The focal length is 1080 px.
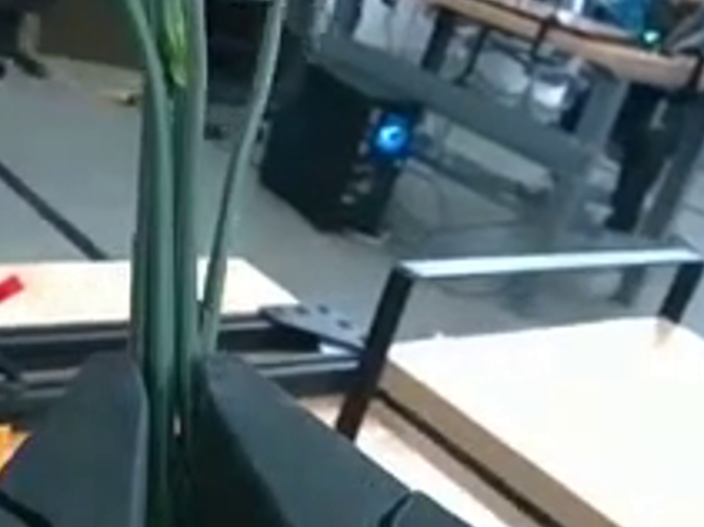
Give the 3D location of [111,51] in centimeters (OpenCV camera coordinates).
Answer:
(-5.9, -5.3, 26.5)

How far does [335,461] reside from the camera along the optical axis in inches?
3.23

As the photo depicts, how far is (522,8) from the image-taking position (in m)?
3.497

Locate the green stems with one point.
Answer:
(168, 5)

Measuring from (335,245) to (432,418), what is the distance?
3.107 m

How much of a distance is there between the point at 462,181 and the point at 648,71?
73.0 centimetres

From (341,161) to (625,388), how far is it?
3.142m

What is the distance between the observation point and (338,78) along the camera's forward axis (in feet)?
11.844

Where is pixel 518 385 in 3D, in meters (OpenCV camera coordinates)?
(0.057, 0.043, 0.419)

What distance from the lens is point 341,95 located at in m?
3.585

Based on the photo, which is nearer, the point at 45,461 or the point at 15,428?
the point at 45,461

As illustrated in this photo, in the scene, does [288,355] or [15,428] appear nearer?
[15,428]

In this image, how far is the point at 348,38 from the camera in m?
4.030

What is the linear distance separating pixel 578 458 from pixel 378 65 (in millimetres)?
3502

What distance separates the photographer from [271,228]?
135.67 inches

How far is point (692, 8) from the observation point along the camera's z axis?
144.07 inches

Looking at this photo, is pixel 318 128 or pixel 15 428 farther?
pixel 318 128

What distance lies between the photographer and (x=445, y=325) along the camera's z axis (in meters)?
0.440
